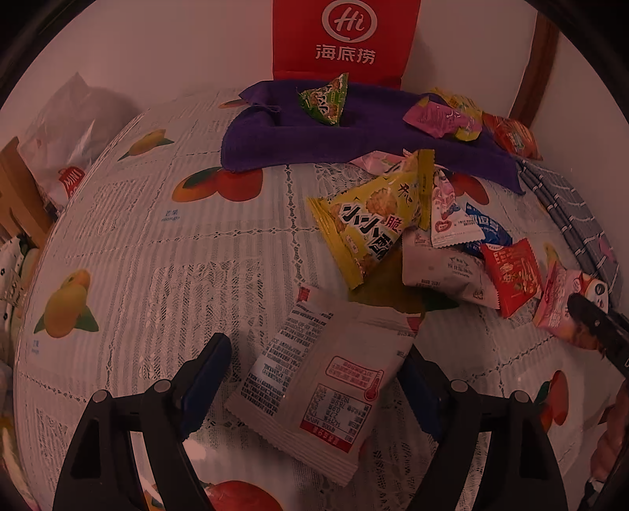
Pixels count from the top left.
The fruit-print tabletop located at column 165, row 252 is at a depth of 14.9 centimetres.
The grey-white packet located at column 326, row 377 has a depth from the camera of 9.3 centimetres.
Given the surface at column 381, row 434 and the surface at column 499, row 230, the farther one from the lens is the surface at column 499, row 230.
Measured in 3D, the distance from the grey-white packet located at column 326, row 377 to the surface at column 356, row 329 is 2.5 centimetres.
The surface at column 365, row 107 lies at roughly 30.8 centimetres from the camera.
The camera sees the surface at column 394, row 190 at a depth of 12.3 centimetres.
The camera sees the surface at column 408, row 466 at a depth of 8.8 centimetres.
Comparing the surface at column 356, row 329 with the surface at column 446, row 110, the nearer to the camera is the surface at column 356, row 329.
